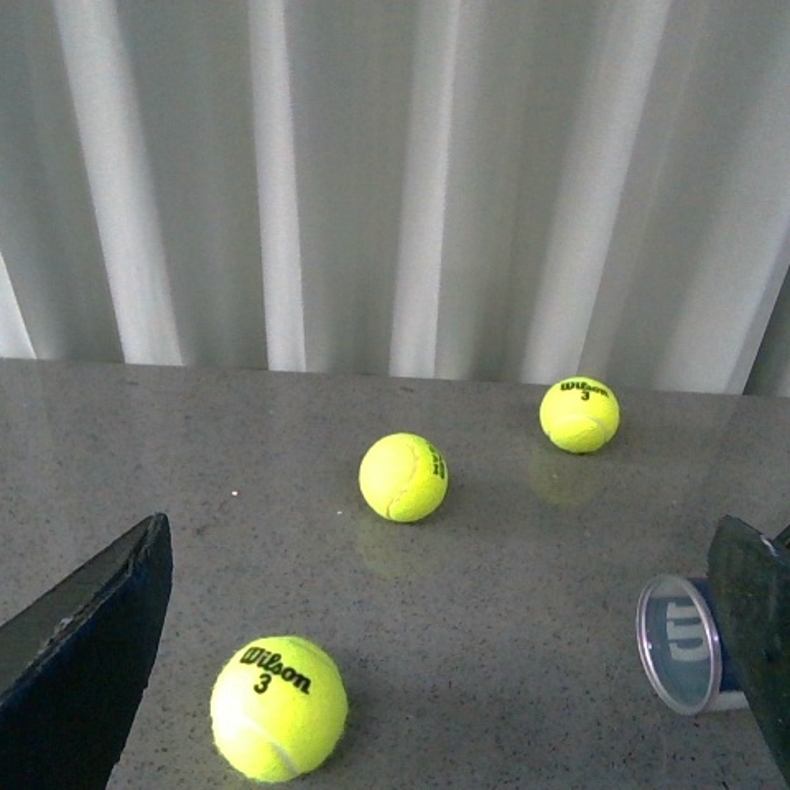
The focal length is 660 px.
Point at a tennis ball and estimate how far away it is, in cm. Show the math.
Pixel: (278, 698)
Edges: (211, 708), (346, 708)
Apparent size = 346 - 211 = 135 px
Physical size ≈ 6.6 cm
Depth = focal length * physical size / apparent size = 660 * 6.6 / 135 = 32.3 cm
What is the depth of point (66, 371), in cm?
67.2
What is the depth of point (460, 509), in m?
0.522
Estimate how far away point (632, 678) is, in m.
0.395
